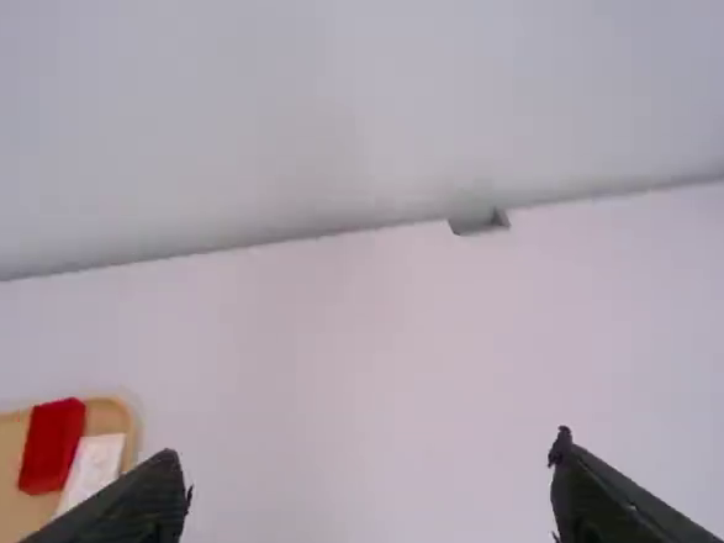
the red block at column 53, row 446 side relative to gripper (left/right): left
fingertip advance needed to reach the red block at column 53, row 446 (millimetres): 196
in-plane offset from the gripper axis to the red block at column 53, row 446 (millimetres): left by 229; down by 178
